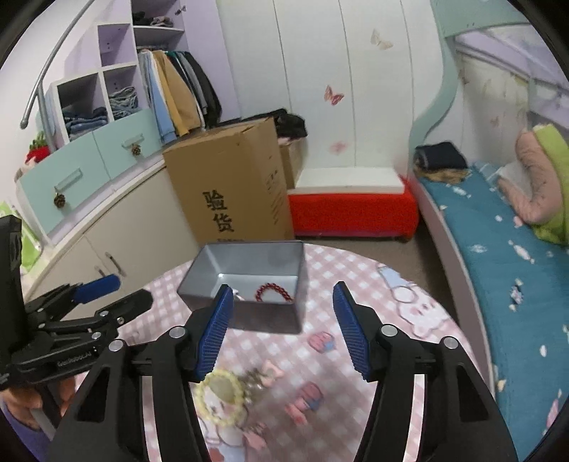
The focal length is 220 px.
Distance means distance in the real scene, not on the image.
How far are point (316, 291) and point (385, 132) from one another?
1.341 m

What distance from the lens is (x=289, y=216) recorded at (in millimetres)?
1264

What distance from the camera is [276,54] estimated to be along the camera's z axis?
1.028 meters

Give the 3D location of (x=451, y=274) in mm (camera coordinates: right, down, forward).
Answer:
(689, 153, 680)

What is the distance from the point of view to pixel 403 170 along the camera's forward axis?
1322 mm

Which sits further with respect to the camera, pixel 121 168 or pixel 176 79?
pixel 176 79

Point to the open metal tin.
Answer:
[248,261]

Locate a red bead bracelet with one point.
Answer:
[274, 291]

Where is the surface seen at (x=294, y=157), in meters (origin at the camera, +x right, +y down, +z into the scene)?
(0.089, -0.476, 1.267)

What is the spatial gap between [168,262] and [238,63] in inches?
51.40

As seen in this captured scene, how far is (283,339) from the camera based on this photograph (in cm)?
24.1

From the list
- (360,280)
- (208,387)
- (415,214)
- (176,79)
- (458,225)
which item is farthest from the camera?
(415,214)

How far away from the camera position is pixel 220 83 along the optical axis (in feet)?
3.778

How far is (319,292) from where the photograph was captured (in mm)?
287

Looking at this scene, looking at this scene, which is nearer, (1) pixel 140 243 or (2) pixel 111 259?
(2) pixel 111 259

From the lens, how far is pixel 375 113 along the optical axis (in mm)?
1140

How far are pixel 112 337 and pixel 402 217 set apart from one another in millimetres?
1360

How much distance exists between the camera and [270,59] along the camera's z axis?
1.055m

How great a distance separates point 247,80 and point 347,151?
82.8 centimetres
